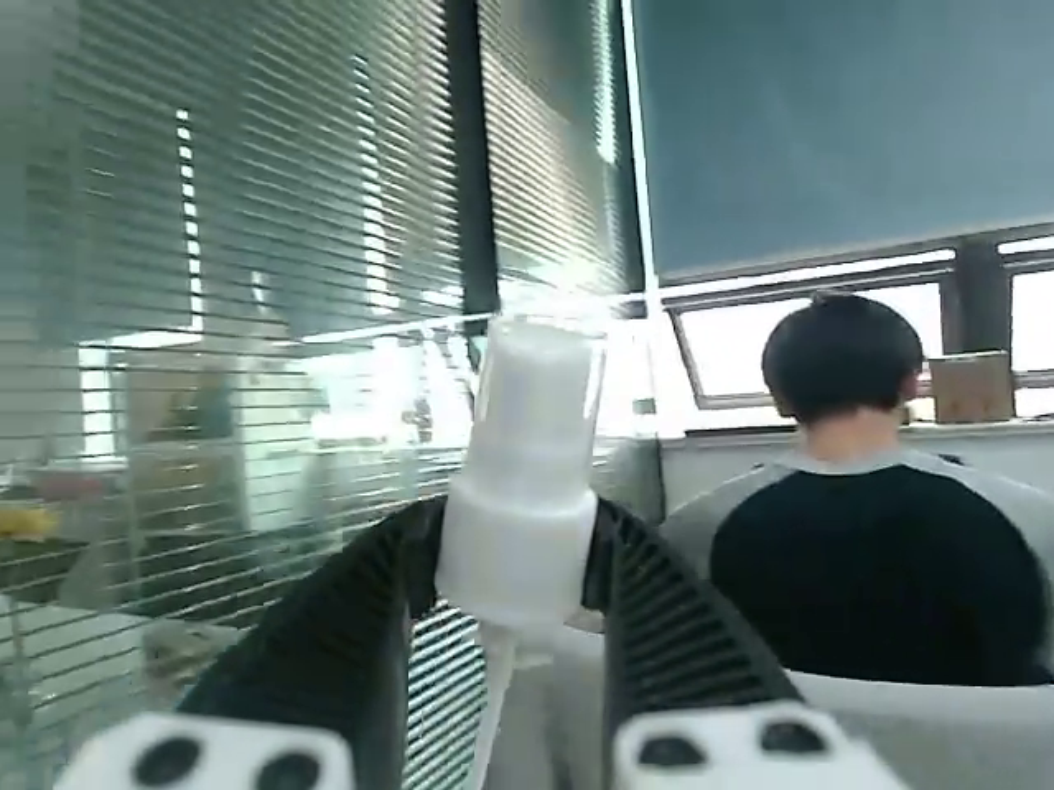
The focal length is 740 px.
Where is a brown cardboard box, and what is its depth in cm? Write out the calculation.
Pixel: (972, 382)
Endpoints: (970, 355), (975, 422)
Size in pixels = √((975 - 970)² + (422 - 355)²) = 67 px
Physical size ≈ 15.2 cm
Distance = focal length · physical size / size in pixels = 740 · 15.2 / 67 = 167.9 cm
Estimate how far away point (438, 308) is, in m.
1.093
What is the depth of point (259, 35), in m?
0.850
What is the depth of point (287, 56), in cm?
88.4
